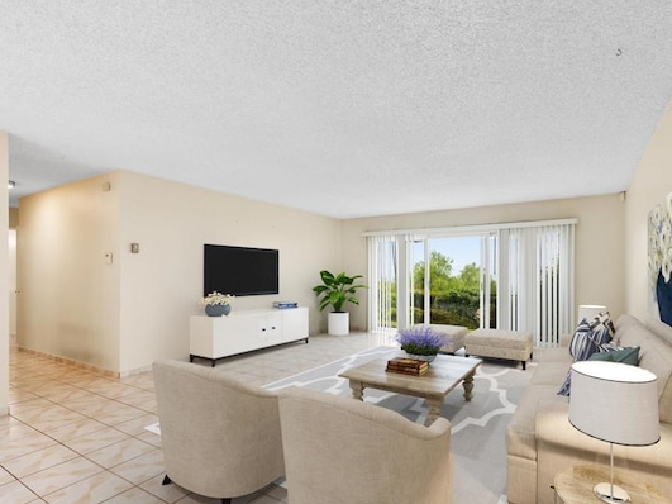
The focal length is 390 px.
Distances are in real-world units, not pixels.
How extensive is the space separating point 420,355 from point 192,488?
243 cm

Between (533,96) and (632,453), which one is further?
(533,96)

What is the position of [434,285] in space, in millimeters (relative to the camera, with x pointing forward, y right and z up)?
(7848, 2023, -684)

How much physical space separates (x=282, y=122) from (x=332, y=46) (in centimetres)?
116

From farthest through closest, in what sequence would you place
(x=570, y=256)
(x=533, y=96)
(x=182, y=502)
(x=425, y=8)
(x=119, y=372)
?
1. (x=570, y=256)
2. (x=119, y=372)
3. (x=533, y=96)
4. (x=182, y=502)
5. (x=425, y=8)

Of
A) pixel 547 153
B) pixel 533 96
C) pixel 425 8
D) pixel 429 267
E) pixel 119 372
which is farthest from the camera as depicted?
pixel 429 267

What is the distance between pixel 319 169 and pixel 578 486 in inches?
148

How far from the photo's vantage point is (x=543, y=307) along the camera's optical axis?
21.0 feet

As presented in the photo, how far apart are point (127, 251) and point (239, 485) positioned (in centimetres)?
367

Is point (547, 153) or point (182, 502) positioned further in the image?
point (547, 153)

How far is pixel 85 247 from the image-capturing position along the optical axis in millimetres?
5199

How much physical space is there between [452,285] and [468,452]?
5.21 meters

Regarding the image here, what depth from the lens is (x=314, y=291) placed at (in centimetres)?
797

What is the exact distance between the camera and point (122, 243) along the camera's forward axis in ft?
15.6

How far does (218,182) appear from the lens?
214 inches

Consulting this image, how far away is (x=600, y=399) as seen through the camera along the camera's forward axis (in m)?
1.48

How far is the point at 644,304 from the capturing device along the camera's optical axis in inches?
146

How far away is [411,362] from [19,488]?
2911 millimetres

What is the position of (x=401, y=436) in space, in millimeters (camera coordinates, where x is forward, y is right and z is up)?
(1467, 253, -704)

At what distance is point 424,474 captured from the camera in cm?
159

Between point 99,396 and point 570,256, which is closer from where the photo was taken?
point 99,396

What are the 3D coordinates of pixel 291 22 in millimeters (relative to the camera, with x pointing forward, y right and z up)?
(1911, -217, 1132)

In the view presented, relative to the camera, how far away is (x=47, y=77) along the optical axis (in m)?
2.50
